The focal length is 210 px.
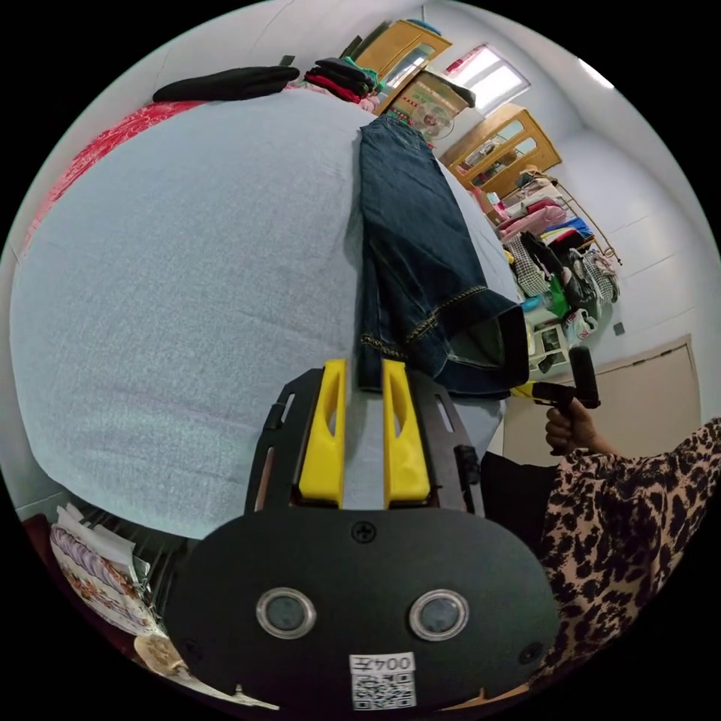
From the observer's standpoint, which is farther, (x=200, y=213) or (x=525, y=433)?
(x=525, y=433)

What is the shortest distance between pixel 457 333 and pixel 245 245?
13.59 inches

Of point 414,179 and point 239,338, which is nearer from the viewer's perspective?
point 239,338

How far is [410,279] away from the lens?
0.30 meters

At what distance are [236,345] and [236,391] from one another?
0.151 ft

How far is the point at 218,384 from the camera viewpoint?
17.3cm

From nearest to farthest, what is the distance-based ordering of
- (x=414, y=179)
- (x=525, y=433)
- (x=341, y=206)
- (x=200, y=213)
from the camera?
(x=200, y=213)
(x=341, y=206)
(x=414, y=179)
(x=525, y=433)

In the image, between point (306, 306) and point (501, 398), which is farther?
point (501, 398)

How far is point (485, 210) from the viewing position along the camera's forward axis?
2.19m

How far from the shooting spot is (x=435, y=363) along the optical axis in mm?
287

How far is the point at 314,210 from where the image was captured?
275mm

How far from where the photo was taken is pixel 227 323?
187 mm

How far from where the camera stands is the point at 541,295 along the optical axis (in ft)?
5.57

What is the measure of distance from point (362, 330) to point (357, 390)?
3.08 inches

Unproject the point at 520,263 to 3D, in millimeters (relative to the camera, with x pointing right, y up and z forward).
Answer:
(1517, 1003, 1560)

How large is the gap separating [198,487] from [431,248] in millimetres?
511

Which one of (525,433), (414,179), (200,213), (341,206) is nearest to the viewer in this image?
(200,213)

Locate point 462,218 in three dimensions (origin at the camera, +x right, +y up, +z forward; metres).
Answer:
(0.325, 0.487, 0.546)

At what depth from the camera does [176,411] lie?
14.5 centimetres

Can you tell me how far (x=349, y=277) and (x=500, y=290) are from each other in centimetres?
58.4

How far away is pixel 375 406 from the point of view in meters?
0.26

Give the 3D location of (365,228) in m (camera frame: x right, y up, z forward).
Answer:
(0.004, 0.231, 0.307)

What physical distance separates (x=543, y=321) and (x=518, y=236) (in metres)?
1.04
